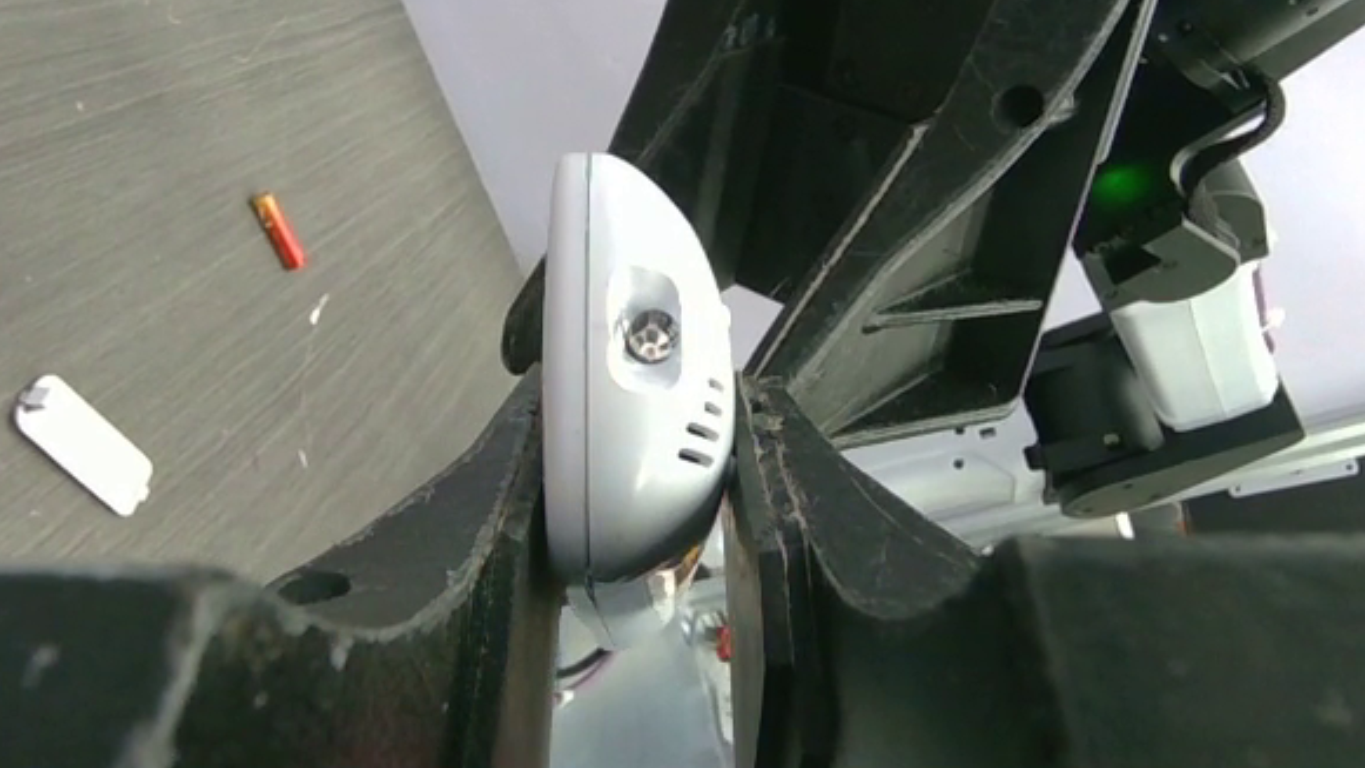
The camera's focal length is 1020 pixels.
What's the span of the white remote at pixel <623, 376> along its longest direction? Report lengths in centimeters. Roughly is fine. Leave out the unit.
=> 4
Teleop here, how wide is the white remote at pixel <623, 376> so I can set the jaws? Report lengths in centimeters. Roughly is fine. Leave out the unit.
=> 2
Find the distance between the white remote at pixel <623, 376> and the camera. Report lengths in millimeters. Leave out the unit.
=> 98
